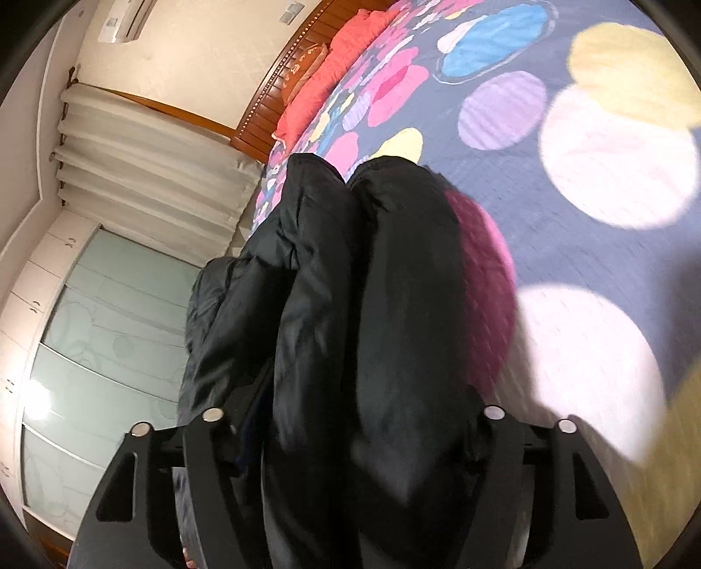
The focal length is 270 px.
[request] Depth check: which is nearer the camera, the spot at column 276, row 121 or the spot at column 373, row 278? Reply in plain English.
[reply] Checking the spot at column 276, row 121 against the spot at column 373, row 278, the one with less depth is the spot at column 373, row 278.
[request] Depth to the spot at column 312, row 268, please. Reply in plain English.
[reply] The image puts the spot at column 312, row 268 at a depth of 10.1 cm.
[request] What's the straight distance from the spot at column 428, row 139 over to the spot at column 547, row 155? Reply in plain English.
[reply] Going straight from the spot at column 428, row 139 to the spot at column 547, row 155 covers 10.6 cm.
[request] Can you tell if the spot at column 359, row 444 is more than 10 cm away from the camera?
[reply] No
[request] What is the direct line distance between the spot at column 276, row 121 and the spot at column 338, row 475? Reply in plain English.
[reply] Between the spot at column 276, row 121 and the spot at column 338, row 475, the distance is 181.5 cm.
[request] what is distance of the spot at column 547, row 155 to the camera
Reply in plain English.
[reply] The z-distance from the camera to the spot at column 547, row 155 is 7.8 cm.
